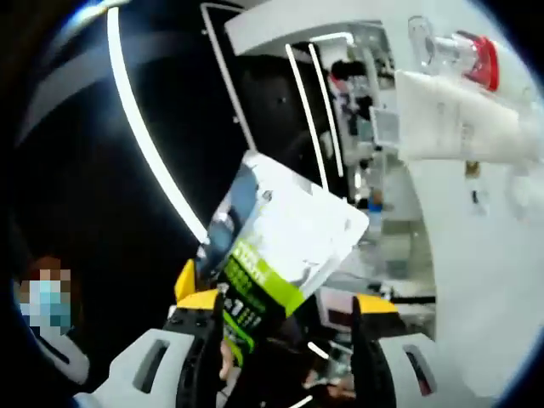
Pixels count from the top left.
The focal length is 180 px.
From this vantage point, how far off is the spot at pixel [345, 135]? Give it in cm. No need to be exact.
449 centimetres

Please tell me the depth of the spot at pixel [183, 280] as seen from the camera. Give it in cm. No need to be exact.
16 centimetres

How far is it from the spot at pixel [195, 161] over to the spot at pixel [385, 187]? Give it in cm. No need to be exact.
256 centimetres

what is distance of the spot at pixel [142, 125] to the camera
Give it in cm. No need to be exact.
104 centimetres

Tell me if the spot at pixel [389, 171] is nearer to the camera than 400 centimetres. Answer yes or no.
yes

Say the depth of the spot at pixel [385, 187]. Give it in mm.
2246 millimetres

